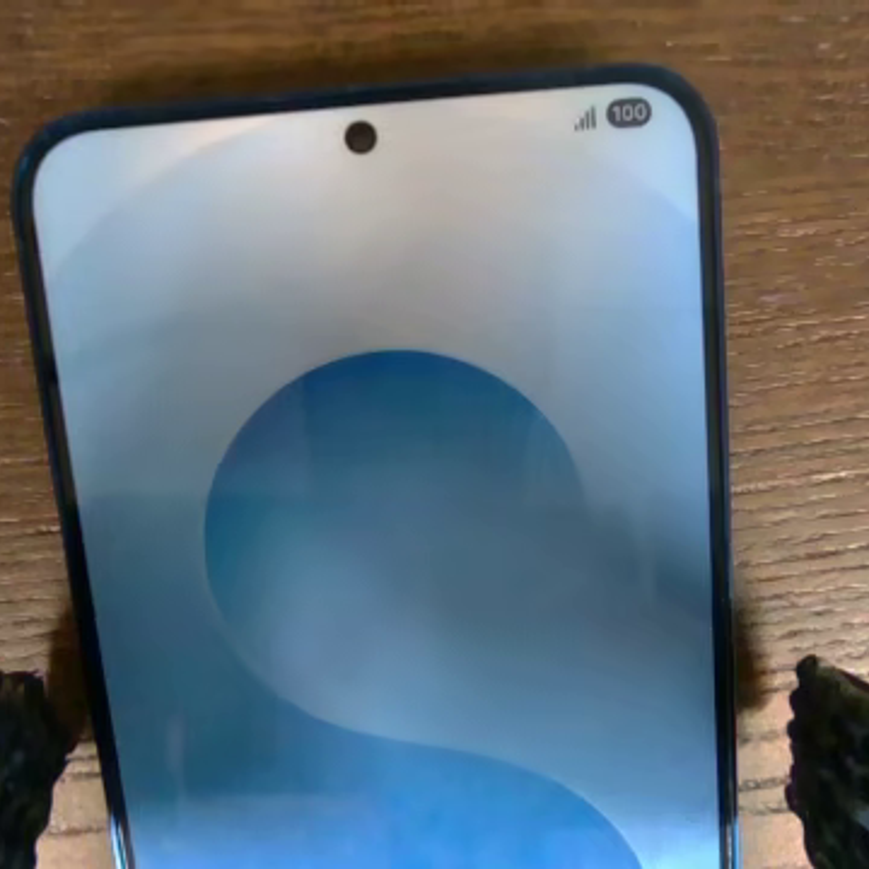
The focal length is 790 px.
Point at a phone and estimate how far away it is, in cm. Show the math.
Location: (372, 286)
Edges: (60, 490), (725, 464)
Apparent size = sqrt((725 - 60)^2 + (490 - 464)^2) = 666 px
True size: about 7.6 cm
Depth = focal length * true size / apparent size = 790 * 7.6 / 666 = 9.0 cm
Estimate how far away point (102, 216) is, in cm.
8.5
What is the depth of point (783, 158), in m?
0.096
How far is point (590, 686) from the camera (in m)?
0.094
